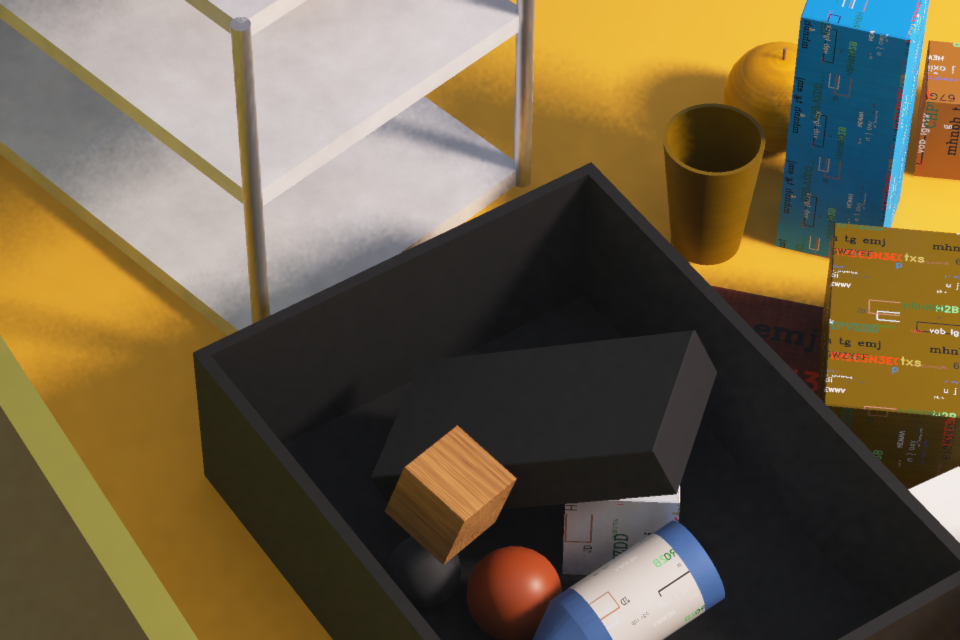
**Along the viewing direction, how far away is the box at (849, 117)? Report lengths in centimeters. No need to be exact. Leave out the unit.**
207

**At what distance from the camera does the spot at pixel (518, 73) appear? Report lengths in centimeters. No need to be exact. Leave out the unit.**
214

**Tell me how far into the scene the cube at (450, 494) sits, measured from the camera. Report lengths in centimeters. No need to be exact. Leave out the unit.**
187

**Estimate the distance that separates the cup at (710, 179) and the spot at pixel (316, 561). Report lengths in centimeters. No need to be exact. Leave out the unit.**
39

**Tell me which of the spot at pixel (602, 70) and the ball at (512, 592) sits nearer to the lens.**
ball at (512, 592)

